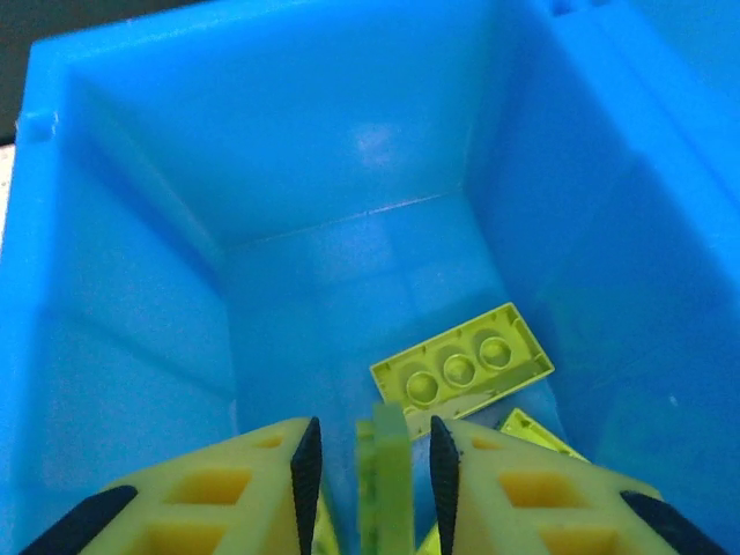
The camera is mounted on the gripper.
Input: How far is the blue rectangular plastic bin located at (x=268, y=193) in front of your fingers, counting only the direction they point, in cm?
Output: about 11.9 cm
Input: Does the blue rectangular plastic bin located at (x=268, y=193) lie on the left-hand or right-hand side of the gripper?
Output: left
